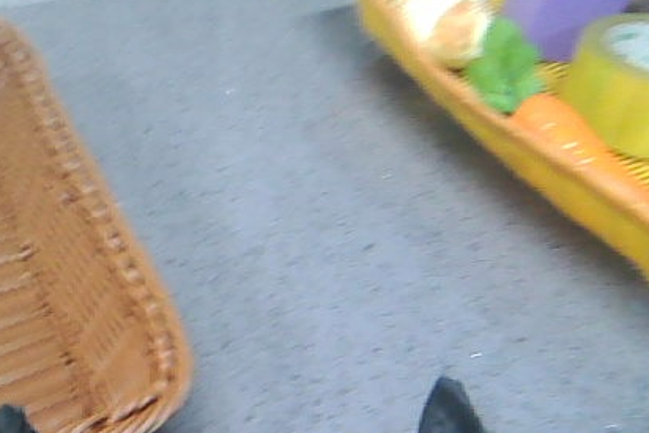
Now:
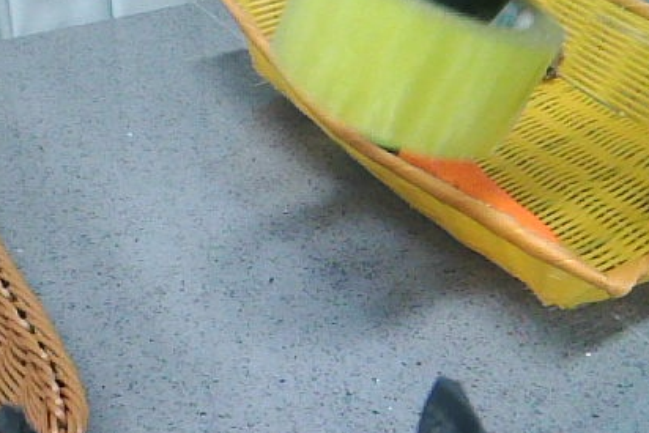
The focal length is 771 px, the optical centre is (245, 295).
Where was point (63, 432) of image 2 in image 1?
[172, 383]
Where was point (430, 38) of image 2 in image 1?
moved
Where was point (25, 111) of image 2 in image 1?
[127, 63]
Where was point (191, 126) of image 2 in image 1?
[291, 85]
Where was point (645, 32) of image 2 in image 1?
out of view
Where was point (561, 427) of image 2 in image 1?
out of view
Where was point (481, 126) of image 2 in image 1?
moved
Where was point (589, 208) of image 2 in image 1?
out of view
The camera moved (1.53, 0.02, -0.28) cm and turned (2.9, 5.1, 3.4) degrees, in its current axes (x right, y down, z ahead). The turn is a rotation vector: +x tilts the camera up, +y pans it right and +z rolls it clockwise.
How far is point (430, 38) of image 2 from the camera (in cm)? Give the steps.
Same point in image 1: it moved, so can't triangulate
Depth by eye ≈ 26.5 cm
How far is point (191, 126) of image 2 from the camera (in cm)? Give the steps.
Same point in image 1: (291, 85)
Lens distortion: small
Without the rotation = (291, 85) rotated by (-2.9, -5.1, -3.4) degrees = (211, 126)
Disparity in x = 211 - 191 = 20 px
Pixels from centre = 211 - 245 = -34 px
Depth = (focal length · move right - pixels from centre · move ahead) / disparity = (771 · 1.53 - (-34) · (-0.28)) / 20 = (1179.63 - 9.52) / 20 = 1170.11 / 20 = 58.5 cm
